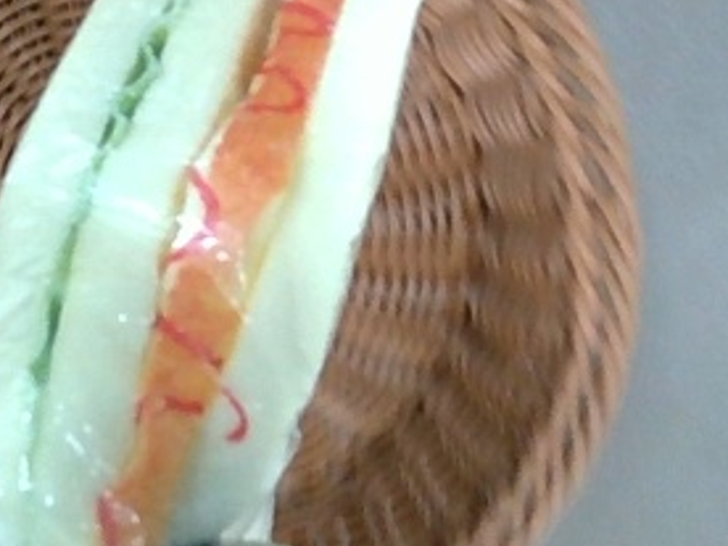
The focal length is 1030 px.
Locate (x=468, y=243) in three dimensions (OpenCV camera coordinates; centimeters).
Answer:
(3.0, -0.9, 31.5)

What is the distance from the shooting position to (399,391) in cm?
33.4

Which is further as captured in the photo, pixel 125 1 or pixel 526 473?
pixel 526 473

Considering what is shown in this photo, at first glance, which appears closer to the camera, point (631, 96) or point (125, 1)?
point (125, 1)

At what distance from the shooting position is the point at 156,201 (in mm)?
128

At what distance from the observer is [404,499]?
327mm

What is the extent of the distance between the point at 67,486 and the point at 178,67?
2.22 inches

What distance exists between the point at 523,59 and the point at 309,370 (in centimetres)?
14.7

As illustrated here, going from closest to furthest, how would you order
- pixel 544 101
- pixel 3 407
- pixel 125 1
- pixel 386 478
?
pixel 3 407 < pixel 125 1 < pixel 544 101 < pixel 386 478

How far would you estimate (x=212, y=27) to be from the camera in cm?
14.0

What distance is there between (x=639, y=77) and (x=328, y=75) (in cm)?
19.0

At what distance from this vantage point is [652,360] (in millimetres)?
339

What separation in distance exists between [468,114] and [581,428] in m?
0.09

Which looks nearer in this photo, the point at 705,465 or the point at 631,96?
the point at 631,96

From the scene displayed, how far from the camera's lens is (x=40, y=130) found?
0.13 m

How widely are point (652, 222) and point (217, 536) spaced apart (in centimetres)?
22.4

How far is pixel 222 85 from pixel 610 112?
142mm

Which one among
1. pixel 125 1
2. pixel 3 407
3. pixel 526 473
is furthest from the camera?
pixel 526 473

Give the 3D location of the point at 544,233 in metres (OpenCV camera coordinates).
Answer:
(0.047, -0.011, 0.280)

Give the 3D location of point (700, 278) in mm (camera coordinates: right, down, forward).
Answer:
(101, 0, 329)

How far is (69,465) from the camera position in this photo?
119 millimetres

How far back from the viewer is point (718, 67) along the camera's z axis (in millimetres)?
305

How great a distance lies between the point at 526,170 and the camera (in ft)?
0.92
